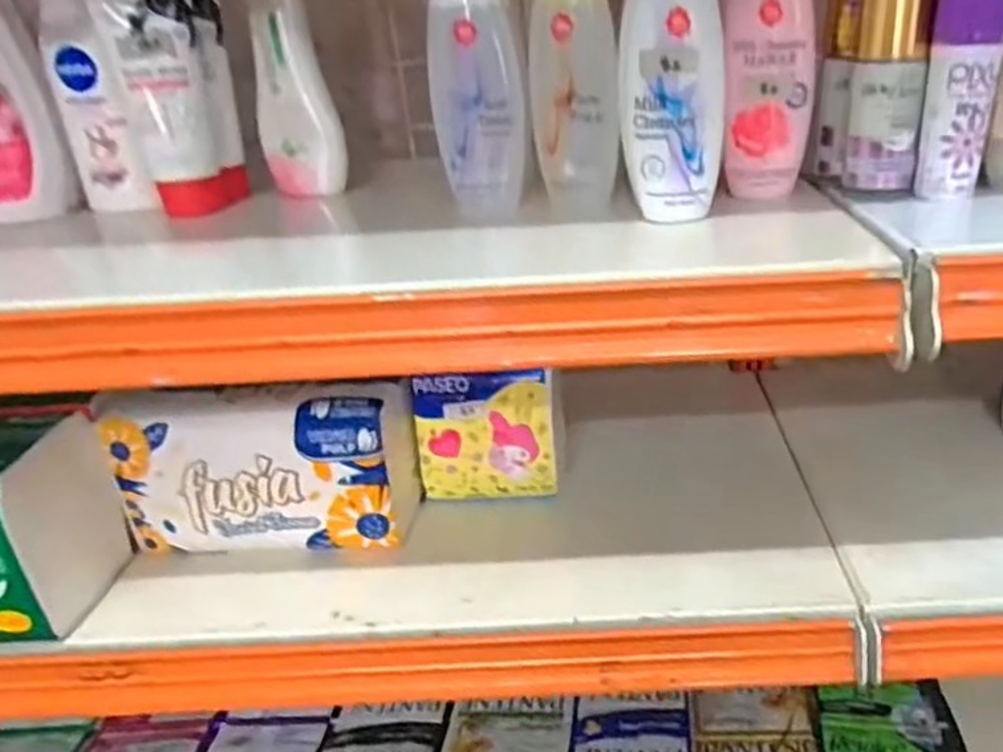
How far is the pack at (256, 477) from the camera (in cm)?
51.3
